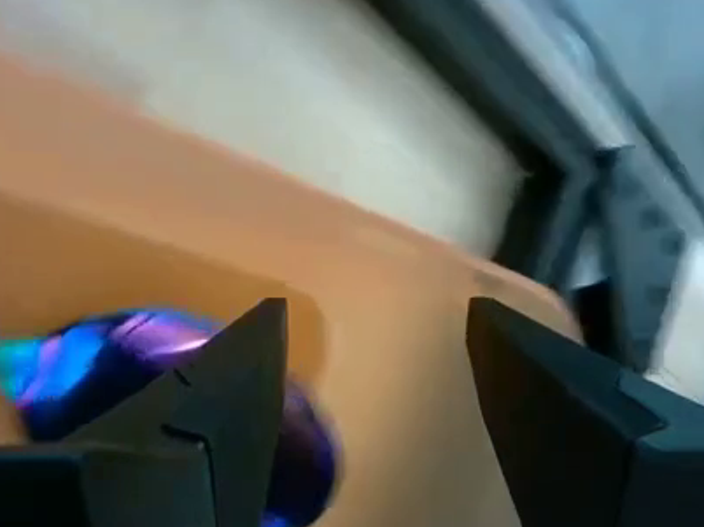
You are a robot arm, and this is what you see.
Operator: what sideways move puts the gripper in line with the purple spoon at [140, 356]?
Robot: 54mm left
Operator: Teleop check: in the wrist view, should I jog up or down to line up with the purple spoon at [140, 356], and how far?
Robot: 13mm down
Operator: How far ahead of the fingertips, along the approach axis, is the purple spoon at [140, 356]?
Robot: 11mm
